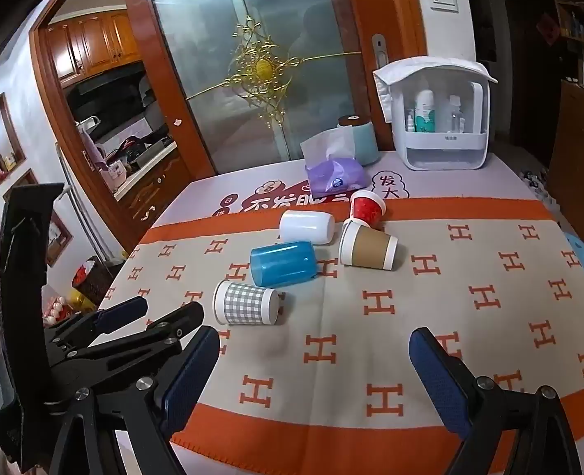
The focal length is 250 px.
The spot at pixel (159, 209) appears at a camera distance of 168.2 centimeters.
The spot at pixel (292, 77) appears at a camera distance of 70.1 centimeters.
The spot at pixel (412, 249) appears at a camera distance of 42.3 centimeters.
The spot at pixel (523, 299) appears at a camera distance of 27.2 centimeters.
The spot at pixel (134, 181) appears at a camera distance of 146.0 centimeters.
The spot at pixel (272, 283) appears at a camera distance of 42.4 centimeters.
